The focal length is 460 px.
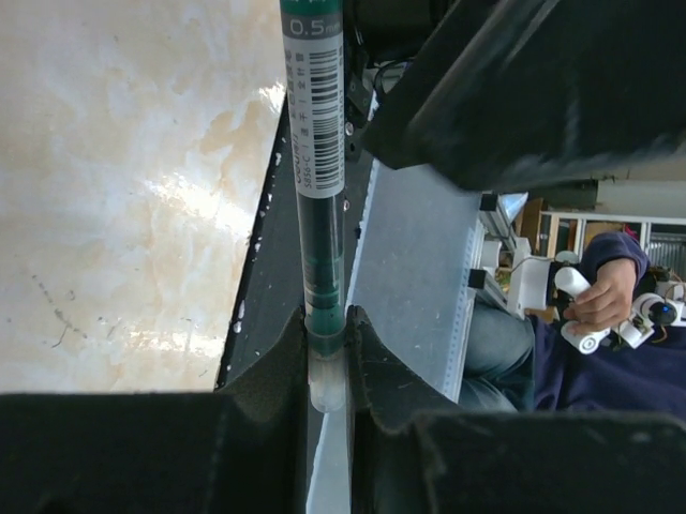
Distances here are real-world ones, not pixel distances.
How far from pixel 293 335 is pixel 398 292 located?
34.6 centimetres

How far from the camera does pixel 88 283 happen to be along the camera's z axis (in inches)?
6.84

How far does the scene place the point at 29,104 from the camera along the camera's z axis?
5.84 inches

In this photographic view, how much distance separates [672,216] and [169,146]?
13.792ft

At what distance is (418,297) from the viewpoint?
0.516m

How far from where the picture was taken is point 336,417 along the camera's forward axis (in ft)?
1.189

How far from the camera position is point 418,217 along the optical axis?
49.1 centimetres

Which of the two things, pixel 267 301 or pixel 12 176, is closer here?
pixel 12 176

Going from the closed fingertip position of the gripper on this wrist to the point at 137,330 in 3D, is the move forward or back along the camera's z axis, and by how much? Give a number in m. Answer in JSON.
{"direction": "forward", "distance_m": 0.047}

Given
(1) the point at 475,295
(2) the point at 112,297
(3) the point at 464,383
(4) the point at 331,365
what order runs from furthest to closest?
(3) the point at 464,383 → (1) the point at 475,295 → (2) the point at 112,297 → (4) the point at 331,365

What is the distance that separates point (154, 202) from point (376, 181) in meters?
0.223

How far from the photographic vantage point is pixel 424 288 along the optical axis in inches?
21.03

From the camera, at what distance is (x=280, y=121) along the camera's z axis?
27.2 cm

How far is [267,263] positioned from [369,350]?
173 millimetres

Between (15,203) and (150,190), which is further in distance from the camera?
(150,190)

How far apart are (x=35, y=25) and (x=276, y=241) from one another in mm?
156

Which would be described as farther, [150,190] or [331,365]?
[150,190]

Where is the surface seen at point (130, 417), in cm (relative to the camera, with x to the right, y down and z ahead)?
(-1.5, 1.2, 3.3)

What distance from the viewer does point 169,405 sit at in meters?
0.033

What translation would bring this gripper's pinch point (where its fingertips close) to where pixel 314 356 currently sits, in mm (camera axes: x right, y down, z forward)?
(-4, 7, -28)

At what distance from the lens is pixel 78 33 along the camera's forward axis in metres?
0.160

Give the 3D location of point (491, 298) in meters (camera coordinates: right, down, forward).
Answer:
(0.257, 0.072, 0.809)

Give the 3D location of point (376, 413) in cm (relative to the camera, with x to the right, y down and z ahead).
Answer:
(0.5, 2.4, 7.0)

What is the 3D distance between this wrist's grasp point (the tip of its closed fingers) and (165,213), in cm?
10.0

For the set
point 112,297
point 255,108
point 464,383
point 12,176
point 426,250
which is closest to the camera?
point 12,176

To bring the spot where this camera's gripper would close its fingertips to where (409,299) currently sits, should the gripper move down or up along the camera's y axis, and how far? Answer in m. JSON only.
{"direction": "down", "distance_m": 0.025}

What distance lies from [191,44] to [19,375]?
15.2cm
